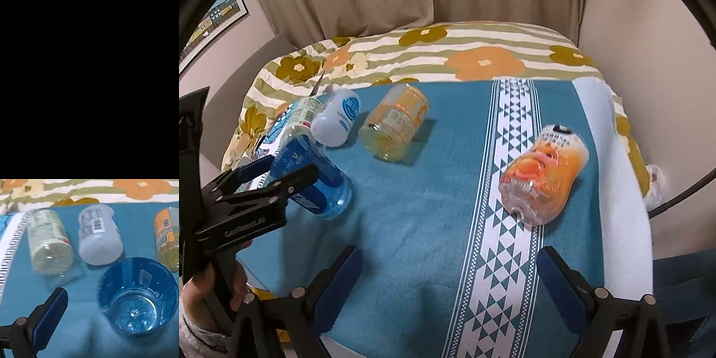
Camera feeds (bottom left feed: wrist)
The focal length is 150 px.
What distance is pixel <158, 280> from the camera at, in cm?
about 13.4 cm
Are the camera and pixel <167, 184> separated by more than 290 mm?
yes
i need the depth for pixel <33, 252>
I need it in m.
about 0.191 m
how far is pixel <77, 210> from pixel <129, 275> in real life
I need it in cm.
about 22.0 cm
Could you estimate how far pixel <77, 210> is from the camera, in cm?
about 31.1 cm
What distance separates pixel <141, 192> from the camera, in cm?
about 60.3 cm
